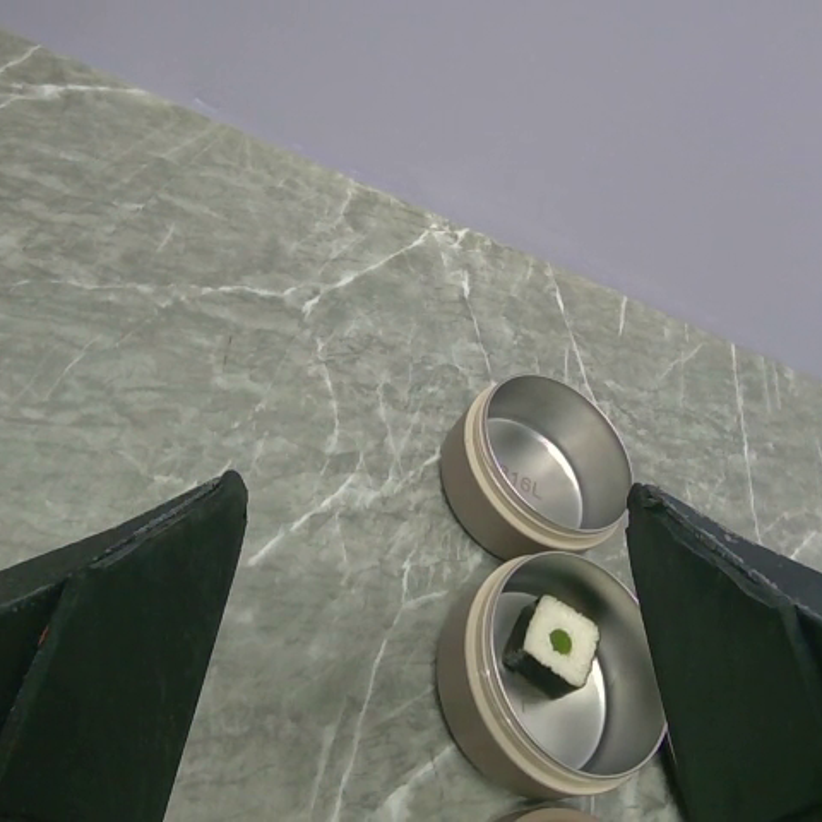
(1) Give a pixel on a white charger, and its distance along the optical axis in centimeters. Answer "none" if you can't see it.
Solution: none
